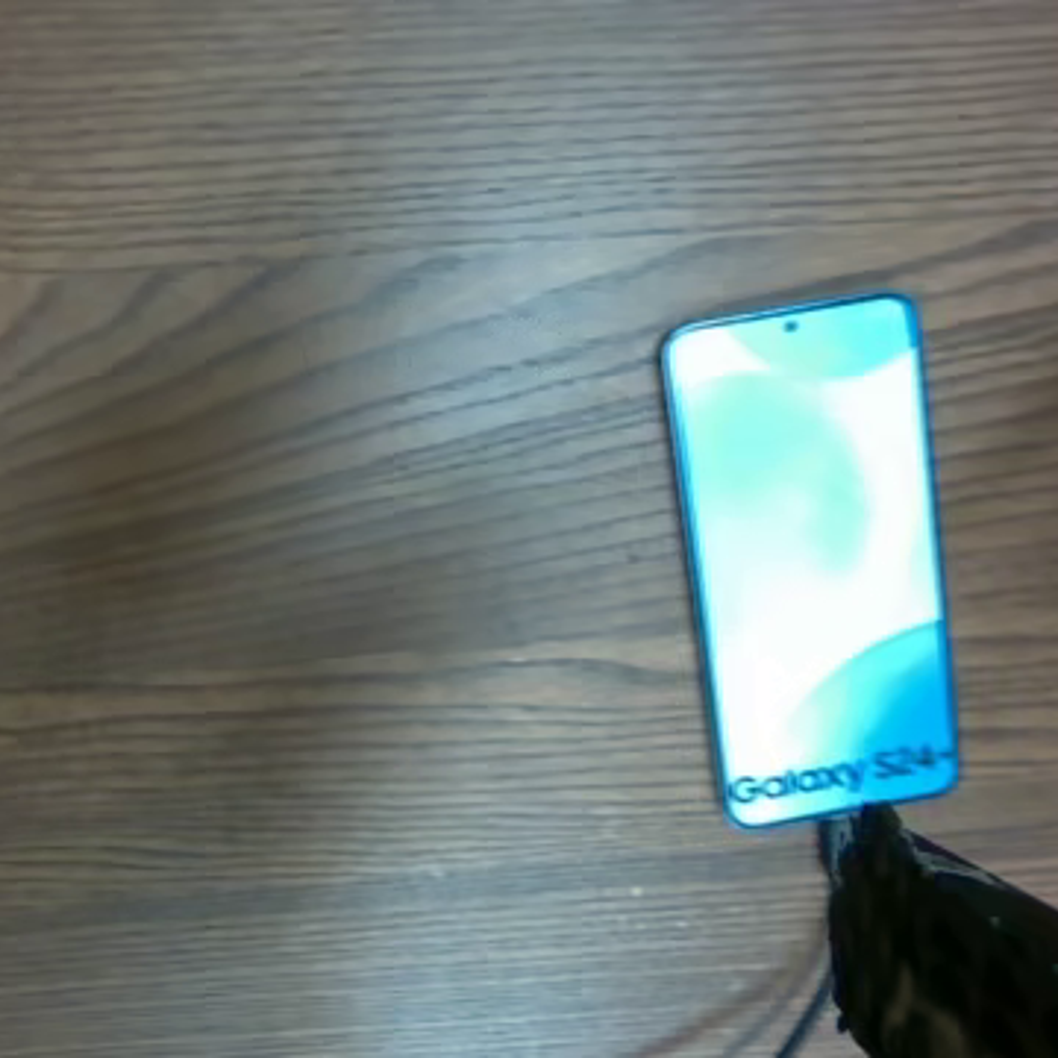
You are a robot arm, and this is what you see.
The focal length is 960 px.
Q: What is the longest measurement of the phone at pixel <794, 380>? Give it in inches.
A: 6.1 inches
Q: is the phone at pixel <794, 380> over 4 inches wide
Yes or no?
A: No
